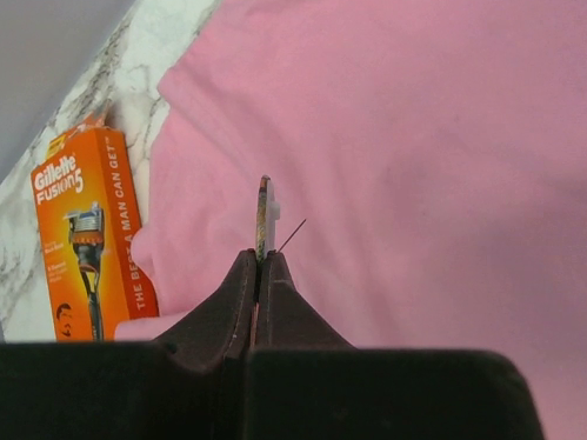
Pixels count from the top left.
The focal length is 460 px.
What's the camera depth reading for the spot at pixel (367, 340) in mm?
~229 mm

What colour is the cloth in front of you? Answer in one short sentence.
The cloth is pink.

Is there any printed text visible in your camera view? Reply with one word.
Yes

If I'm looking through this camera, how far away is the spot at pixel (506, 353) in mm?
~192 mm

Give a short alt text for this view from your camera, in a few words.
Gripper over cloth beside a Gillette razor box

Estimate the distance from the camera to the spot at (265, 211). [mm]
~138 mm

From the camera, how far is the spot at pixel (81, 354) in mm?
~33 mm

